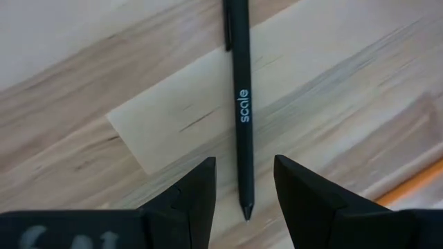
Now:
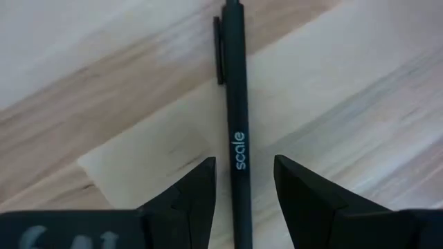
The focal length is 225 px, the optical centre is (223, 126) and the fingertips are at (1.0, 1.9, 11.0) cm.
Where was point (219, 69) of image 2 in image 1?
[226, 37]
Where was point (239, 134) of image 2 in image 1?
[244, 91]
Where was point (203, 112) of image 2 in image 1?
[212, 74]
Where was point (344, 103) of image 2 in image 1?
[332, 69]
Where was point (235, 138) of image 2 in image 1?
[240, 95]
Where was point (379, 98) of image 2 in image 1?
[362, 66]
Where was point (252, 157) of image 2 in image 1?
[254, 113]
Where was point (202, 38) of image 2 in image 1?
[212, 10]
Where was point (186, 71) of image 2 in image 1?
[198, 39]
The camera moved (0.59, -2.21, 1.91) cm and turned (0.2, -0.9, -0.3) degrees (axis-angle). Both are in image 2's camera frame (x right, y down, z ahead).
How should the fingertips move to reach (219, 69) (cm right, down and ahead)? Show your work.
Match in image 1: (226, 37)
Lens distortion: small
With the camera's turn undone = (226, 37) rotated by (-0.2, 0.9, 0.3) degrees = (230, 38)
Disparity in y = 38 − 69 = -31 px
Pixels from centre = 38 − 126 = -88 px
Depth = (focal length × move down − pixels from centre × move ahead) / disparity = (225 × (-2.21) − (-88) × 1.91) / (-31) = (-497.25 − (-168.08)) / (-31) = -329.17 / (-31) = 10.6 cm
Right of the camera = (x − centre x) × depth / focal length = (219 − 223) × 10.6 / 225 = -0.2 cm
Down from the camera = (y − centre y) × depth / focal length = (69 − 126) × 10.6 / 225 = -2.7 cm
Offset = (right, down, depth) − fingertips = (-0.2, -2.7, 10.6) − (1.0, 1.9, 11.0) = (-1.2, -4.6, -0.4) cm
Between the fingers? no
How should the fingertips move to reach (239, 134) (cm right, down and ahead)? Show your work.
Match in image 1: (244, 91)
Lens distortion: small
With the camera's turn undone = (244, 91) rotated by (-0.2, 0.9, 0.3) degrees = (248, 92)
Disparity in y = 92 − 134 = -42 px
Pixels from centre = 92 − 126 = -34 px
Depth = (focal length × move down − pixels from centre × move ahead) / disparity = (225 × (-2.21) − (-34) × 1.91) / (-42) = (-497.25 − (-64.94)) / (-42) = -432.31 / (-42) = 10.3 cm
Right of the camera = (x − centre x) × depth / focal length = (239 − 223) × 10.3 / 225 = 0.7 cm
Down from the camera = (y − centre y) × depth / focal length = (134 − 126) × 10.3 / 225 = 0.4 cm
Offset = (right, down, depth) − fingertips = (0.7, 0.4, 10.3) − (1.0, 1.9, 11.0) = (-0.3, -1.5, -0.7) cm
Between the fingers? maybe
